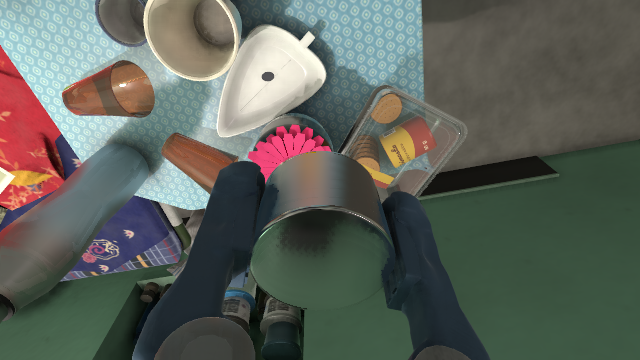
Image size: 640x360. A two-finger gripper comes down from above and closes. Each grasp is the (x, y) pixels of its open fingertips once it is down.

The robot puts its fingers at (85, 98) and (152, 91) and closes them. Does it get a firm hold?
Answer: No

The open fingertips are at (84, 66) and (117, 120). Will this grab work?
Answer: Yes

